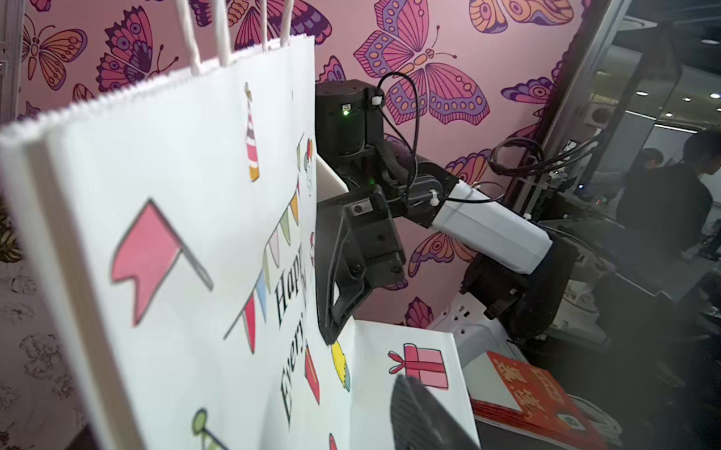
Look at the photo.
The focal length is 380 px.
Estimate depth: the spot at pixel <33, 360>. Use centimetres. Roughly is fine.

I'd say 53cm.

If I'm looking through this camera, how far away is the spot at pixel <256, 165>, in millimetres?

The depth is 100mm.

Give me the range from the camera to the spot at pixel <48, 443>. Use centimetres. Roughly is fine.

Its depth is about 45cm.

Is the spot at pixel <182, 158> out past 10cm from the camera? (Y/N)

N.

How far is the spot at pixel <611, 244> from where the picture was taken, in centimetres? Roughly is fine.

About 75cm.

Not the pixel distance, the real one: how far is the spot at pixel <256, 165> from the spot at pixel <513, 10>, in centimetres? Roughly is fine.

Somewhere around 71cm.

